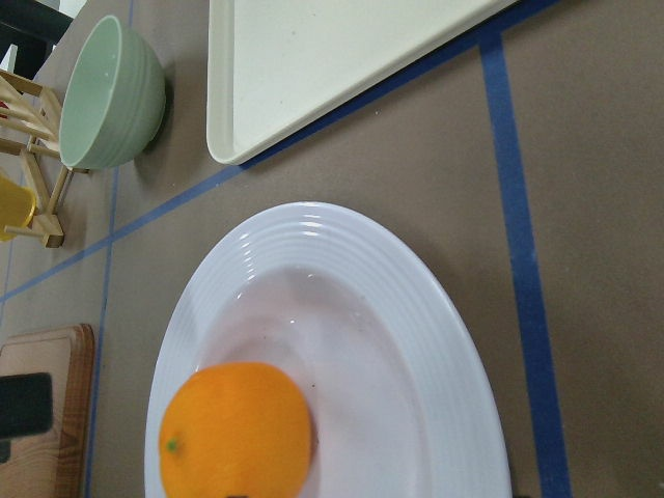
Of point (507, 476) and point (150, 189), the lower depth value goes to point (507, 476).
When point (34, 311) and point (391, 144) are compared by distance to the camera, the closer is point (391, 144).
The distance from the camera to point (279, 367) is twenty-five centimetres.
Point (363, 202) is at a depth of twenty-four centimetres.
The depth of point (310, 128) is twenty-eight centimetres.
